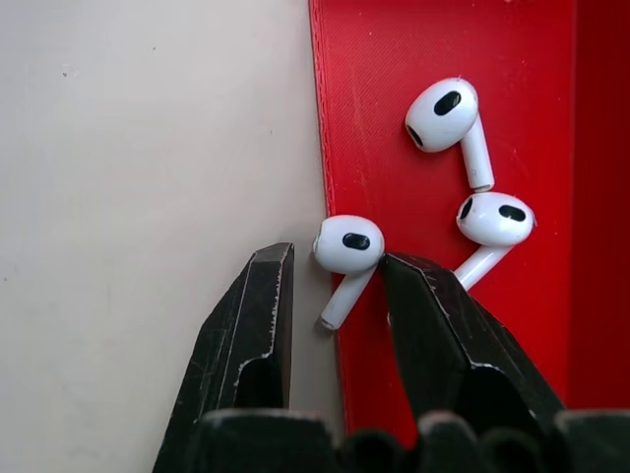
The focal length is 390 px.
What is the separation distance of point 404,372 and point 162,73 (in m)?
0.10

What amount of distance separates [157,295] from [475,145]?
3.76 inches

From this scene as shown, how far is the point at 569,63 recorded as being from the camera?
0.11m

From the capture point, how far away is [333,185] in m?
0.11

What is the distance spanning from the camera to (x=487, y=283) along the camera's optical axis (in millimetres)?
111

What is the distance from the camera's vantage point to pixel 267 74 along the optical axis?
106 mm

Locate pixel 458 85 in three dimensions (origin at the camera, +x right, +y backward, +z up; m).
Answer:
(0.036, -0.095, 0.037)

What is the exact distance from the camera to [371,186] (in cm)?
10.8

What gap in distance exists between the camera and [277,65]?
0.347ft

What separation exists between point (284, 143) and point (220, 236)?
0.03 m

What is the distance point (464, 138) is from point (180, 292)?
0.287 ft

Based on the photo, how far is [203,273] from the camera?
10.8 cm

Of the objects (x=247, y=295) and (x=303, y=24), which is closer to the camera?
(x=247, y=295)

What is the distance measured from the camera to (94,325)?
0.351 ft

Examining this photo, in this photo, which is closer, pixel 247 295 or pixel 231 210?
pixel 247 295

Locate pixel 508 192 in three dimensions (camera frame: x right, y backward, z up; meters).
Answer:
(0.056, -0.109, 0.012)

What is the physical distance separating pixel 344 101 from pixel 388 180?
2.5 centimetres

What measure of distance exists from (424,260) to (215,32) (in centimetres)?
8.2

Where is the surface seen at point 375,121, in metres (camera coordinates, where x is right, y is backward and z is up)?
(0.018, -0.106, 0.031)

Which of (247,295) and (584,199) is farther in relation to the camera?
(584,199)

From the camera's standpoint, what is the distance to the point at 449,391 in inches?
2.49
